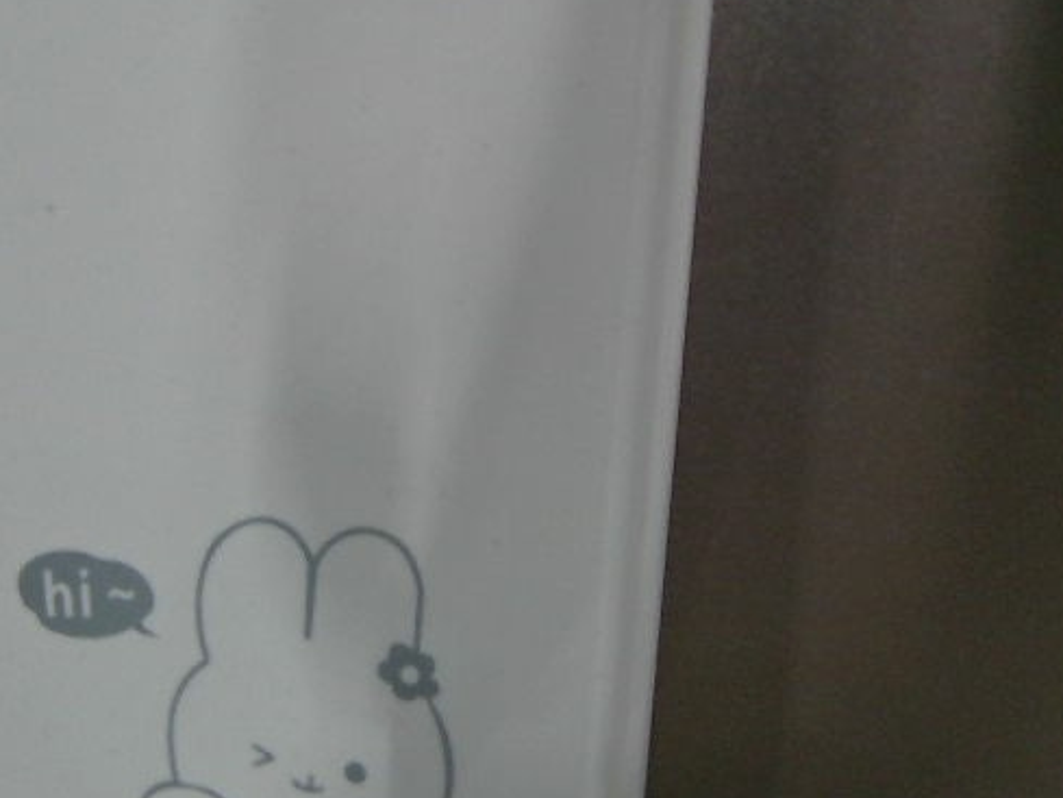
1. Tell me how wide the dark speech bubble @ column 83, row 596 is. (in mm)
About 16 millimetres.
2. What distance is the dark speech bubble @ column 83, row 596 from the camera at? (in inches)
About 7 inches.
